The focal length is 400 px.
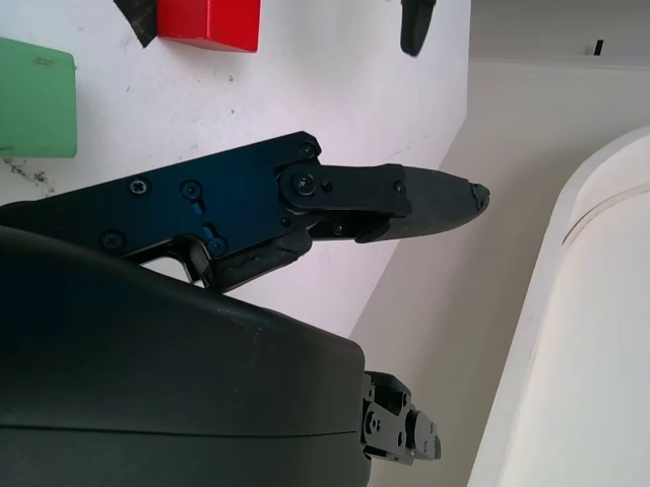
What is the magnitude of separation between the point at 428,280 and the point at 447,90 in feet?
1.656

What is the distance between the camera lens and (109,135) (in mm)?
248

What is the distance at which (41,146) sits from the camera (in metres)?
0.175

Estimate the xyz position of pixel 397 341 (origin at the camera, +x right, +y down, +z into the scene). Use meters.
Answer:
(0.164, 0.246, 1.021)

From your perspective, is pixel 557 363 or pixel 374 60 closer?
pixel 374 60

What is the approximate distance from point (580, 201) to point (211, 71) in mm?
964

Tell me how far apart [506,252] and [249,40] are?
1.013 m

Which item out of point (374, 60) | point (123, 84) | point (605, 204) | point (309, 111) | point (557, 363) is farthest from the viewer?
point (605, 204)

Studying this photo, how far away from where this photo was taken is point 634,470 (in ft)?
2.420

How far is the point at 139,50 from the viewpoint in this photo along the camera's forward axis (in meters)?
0.249

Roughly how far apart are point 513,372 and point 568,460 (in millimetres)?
226

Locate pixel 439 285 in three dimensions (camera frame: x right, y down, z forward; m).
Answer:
(0.288, 0.110, 1.088)

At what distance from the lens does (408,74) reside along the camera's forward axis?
62.1 centimetres

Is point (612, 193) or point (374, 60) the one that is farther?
point (612, 193)

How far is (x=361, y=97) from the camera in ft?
1.687

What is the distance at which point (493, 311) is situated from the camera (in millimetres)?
1020

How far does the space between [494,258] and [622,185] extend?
1.418 ft

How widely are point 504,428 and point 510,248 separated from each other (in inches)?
22.45

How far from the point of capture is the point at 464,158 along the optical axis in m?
1.314

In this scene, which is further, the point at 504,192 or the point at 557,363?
the point at 504,192

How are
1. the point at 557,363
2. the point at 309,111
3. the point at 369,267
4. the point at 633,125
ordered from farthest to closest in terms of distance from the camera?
the point at 633,125 → the point at 557,363 → the point at 369,267 → the point at 309,111

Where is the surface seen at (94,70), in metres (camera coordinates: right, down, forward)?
(-0.139, -0.102, 0.230)

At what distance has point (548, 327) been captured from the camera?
919mm
